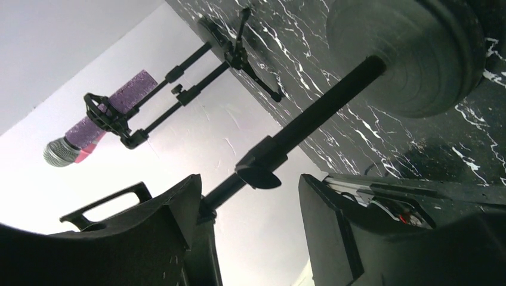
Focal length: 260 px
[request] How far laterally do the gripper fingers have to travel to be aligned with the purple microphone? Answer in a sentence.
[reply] That's 32.3cm to the left.
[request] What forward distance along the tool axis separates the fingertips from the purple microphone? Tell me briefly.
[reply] About 20.7cm along the axis.
